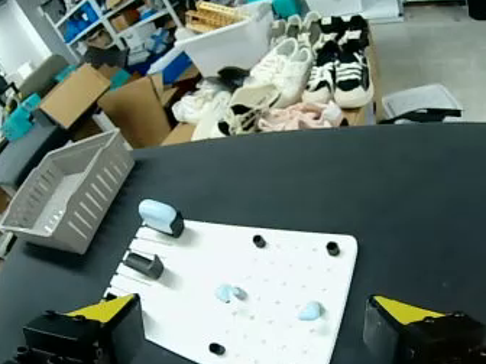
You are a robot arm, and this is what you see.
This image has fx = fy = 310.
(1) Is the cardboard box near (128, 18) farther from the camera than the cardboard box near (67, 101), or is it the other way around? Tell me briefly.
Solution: It would be the cardboard box near (128, 18).
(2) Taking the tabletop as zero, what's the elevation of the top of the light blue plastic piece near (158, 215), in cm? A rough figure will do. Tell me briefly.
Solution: It reaches 6 centimeters.
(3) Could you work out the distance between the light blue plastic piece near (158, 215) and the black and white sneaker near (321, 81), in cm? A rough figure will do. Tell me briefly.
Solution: The distance is about 68 centimeters.
